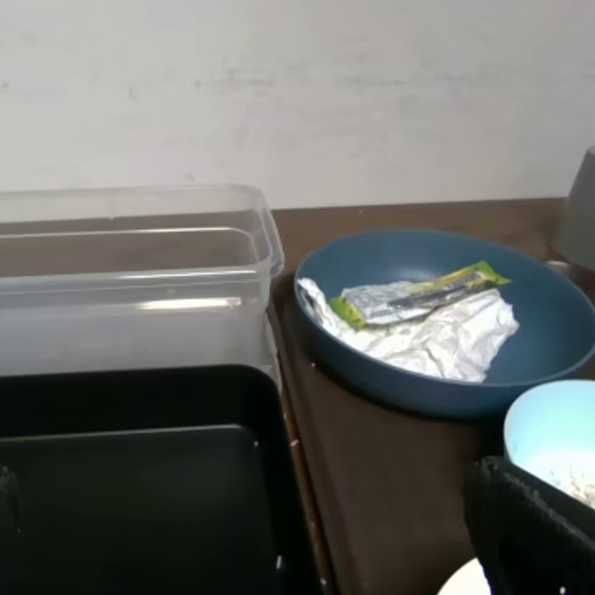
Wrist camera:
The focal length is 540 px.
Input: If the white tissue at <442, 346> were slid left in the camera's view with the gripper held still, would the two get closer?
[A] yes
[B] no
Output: A
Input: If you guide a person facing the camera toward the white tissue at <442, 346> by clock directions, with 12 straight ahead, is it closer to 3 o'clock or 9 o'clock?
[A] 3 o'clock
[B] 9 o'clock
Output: B
